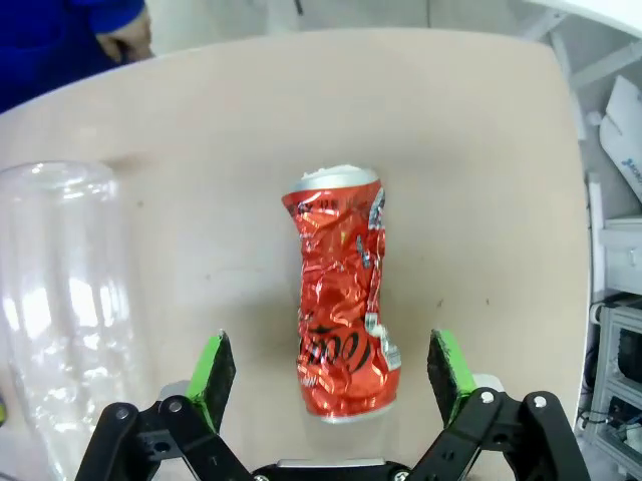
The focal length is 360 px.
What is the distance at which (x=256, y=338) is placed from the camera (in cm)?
21.5

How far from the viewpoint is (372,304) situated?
184mm

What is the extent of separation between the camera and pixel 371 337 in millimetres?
178

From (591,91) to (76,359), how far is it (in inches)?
63.54

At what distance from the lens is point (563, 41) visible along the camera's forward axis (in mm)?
1010

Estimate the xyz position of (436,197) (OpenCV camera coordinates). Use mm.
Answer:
(71, -31, 217)

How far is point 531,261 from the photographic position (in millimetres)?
221

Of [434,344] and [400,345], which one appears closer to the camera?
[434,344]

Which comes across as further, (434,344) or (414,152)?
(414,152)

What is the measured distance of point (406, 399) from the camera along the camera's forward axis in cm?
22.0

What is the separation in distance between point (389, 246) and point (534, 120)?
142mm

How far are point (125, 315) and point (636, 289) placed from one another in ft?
4.645

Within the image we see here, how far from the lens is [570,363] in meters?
0.226

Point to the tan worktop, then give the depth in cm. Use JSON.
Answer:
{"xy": [482, 180], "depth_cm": 21.8}

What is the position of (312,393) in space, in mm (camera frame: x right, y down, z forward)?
(-4, 72, 171)

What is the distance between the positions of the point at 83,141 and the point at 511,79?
302 millimetres

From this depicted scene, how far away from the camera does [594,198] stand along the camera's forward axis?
3.429 feet

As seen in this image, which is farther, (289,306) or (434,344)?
(289,306)

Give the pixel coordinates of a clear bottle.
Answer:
[60, 291]
